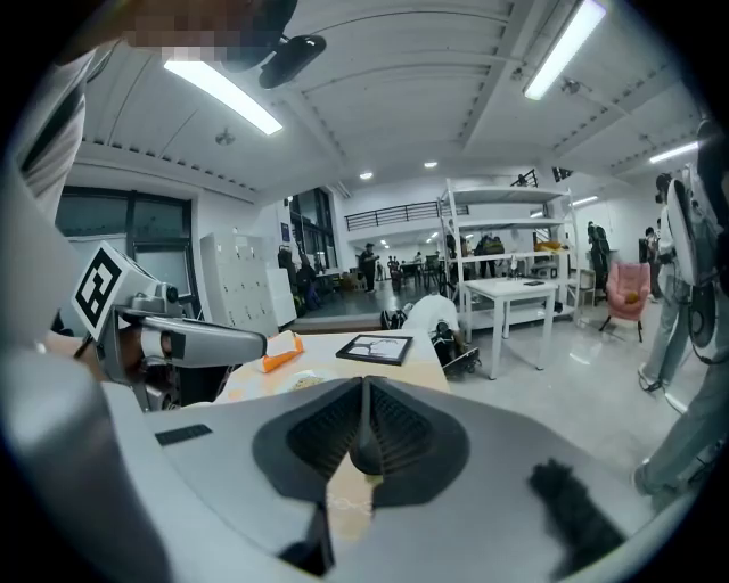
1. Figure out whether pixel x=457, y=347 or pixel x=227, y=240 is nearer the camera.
pixel x=457, y=347
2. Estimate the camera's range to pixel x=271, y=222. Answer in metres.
3.17
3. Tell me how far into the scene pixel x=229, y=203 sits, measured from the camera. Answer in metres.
2.19
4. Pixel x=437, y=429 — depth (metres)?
0.05
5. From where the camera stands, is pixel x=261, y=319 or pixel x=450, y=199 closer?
pixel x=450, y=199
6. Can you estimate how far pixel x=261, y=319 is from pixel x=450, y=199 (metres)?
2.97
